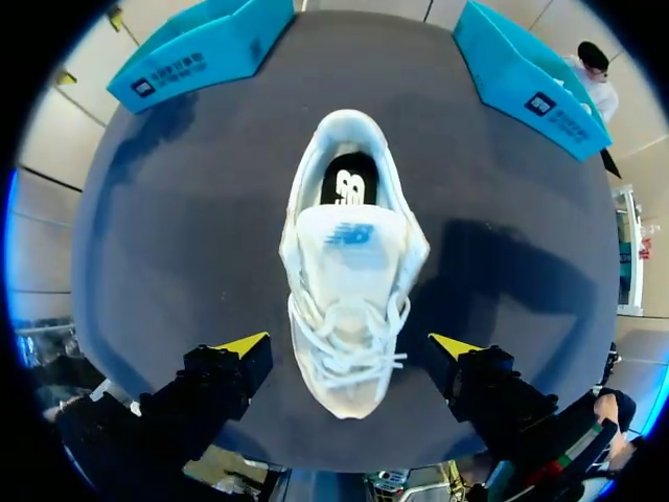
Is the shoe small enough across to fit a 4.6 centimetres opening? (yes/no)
no
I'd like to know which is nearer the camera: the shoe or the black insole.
the shoe
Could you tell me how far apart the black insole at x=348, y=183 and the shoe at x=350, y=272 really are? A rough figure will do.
roughly 10 centimetres
